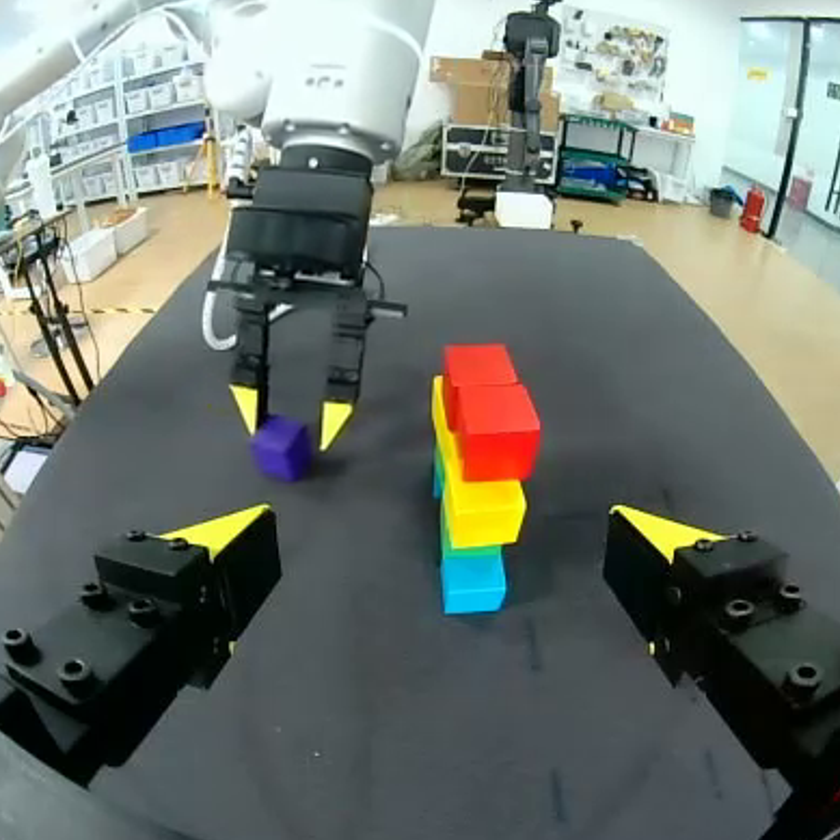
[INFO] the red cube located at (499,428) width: 3.3 centimeters.
